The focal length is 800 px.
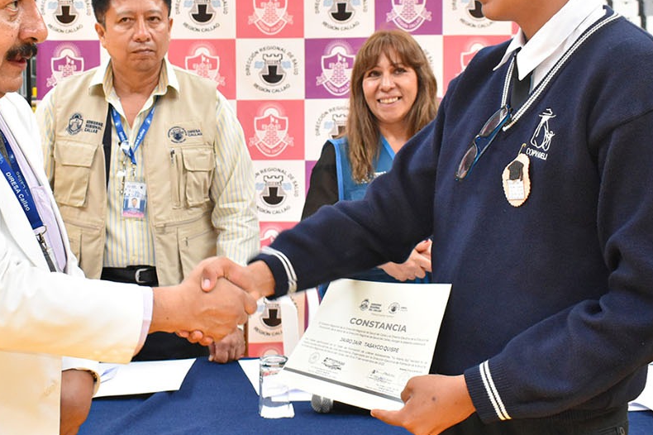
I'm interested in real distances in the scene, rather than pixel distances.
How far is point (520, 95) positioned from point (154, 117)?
75.7 inches

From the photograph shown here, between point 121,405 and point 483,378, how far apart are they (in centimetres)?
112

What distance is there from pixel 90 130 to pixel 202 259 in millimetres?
638

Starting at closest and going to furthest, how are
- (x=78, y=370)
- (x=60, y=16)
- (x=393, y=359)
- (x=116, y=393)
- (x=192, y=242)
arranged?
(x=393, y=359)
(x=78, y=370)
(x=116, y=393)
(x=192, y=242)
(x=60, y=16)

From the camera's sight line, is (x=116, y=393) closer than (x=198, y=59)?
Yes

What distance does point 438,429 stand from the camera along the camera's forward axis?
1.25 m

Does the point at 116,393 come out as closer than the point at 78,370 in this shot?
No

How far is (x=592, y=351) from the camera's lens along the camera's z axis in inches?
44.7

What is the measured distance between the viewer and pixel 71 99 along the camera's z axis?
2964mm

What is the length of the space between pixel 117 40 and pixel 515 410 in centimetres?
223

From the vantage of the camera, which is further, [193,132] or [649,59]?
[193,132]

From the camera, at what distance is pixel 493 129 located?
4.29ft

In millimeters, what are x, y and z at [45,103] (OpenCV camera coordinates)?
(-1093, -440, 2995)

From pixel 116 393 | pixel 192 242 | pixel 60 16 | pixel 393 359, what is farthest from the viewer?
pixel 60 16

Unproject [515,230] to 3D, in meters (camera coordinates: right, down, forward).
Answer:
(0.28, 0.02, 1.23)

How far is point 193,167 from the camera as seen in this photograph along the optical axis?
2.93 meters

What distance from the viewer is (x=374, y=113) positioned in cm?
306

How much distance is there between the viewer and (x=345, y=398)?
1409mm

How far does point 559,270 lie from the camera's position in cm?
121

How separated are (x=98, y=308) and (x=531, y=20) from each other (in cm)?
87

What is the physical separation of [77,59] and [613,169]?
3407 millimetres

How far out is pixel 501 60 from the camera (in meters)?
1.43

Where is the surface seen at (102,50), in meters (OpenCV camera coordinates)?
(-1.15, -0.86, 4.00)
